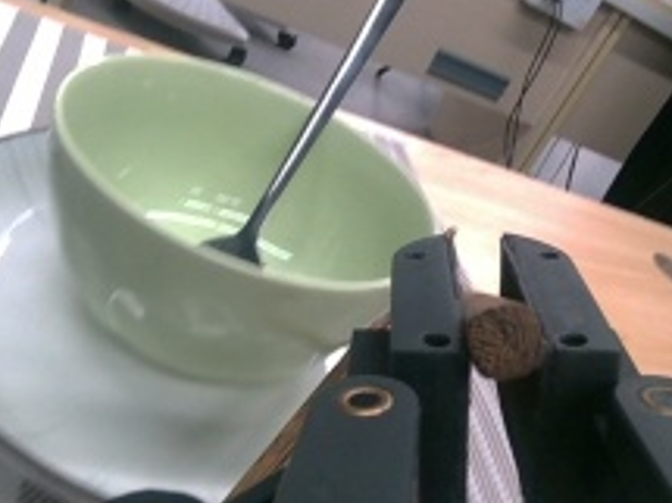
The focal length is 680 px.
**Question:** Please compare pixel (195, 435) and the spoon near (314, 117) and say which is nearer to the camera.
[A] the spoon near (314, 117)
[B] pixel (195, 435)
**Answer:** B

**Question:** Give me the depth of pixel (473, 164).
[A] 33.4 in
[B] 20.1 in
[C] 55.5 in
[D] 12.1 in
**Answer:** B

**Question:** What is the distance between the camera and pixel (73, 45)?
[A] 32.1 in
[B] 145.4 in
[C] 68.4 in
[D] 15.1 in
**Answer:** D

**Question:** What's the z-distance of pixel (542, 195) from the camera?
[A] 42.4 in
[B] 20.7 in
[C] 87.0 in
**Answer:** B

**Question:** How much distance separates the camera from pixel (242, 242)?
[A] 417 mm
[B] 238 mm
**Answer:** B

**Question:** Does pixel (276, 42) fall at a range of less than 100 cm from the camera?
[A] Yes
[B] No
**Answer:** B

